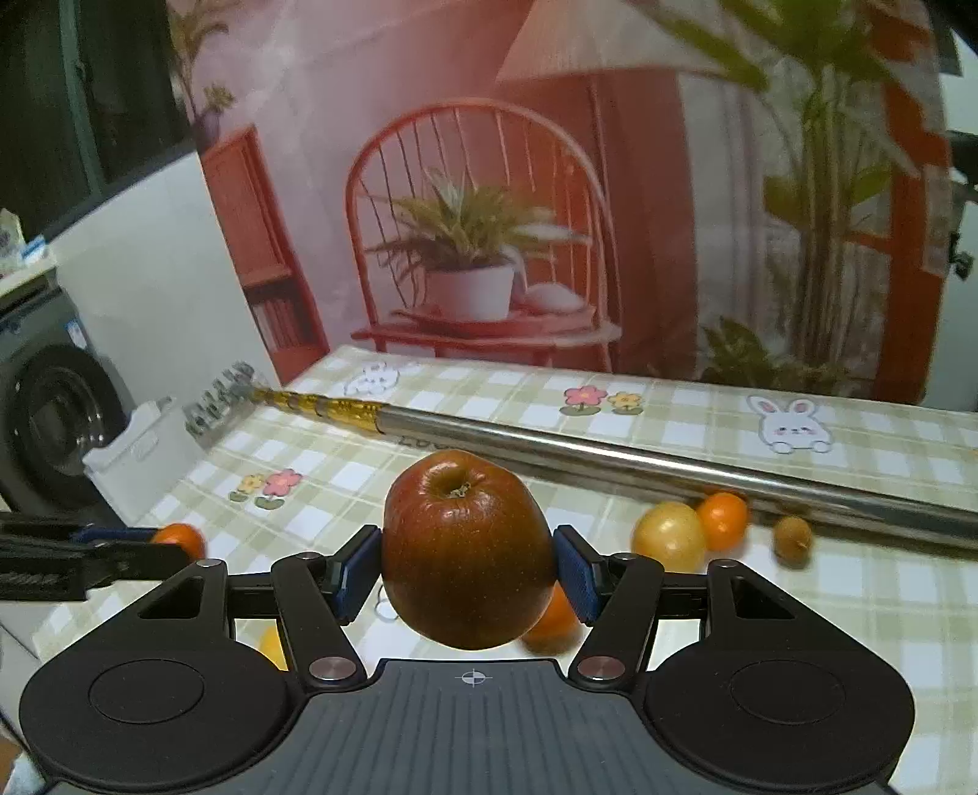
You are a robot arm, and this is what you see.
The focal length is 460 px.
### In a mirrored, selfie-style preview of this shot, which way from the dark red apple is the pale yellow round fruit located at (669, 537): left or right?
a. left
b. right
a. left

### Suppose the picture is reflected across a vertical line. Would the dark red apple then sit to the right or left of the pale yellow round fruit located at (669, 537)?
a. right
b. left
a. right

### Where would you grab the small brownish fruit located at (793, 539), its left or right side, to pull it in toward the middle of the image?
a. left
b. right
a. left

